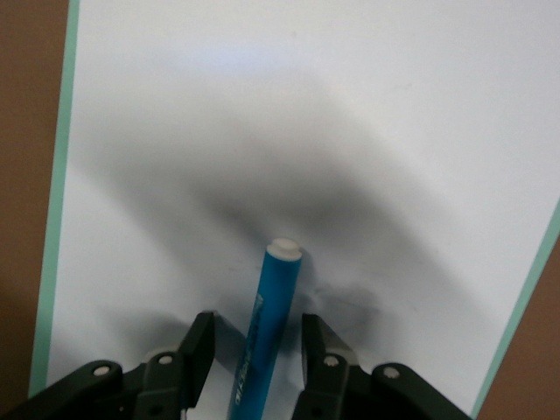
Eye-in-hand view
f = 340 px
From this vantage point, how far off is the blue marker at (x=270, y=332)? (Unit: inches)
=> 5.6 in
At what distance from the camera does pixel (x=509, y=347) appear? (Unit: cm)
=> 15.6 cm
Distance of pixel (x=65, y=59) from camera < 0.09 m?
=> No
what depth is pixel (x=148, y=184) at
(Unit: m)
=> 0.149 m
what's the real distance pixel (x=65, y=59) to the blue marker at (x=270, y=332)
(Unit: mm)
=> 143 mm
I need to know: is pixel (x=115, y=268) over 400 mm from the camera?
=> No
